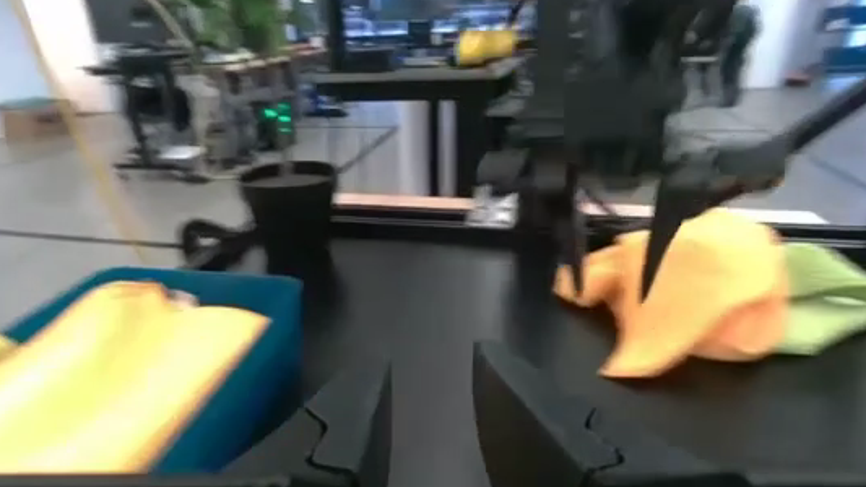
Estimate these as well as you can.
I need to move sideways to line up with the blue tray at pixel (228, 424), and the move is 11 cm to the left.
With respect to the fingers, the orange-yellow towel at pixel (712, 310) is located on the right.
In the gripper's forward direction, the gap from the tips to the blue tray at pixel (228, 424) measures 17 cm.
In the gripper's forward direction, the gap from the tips to the orange-yellow towel at pixel (712, 310) measures 26 cm.
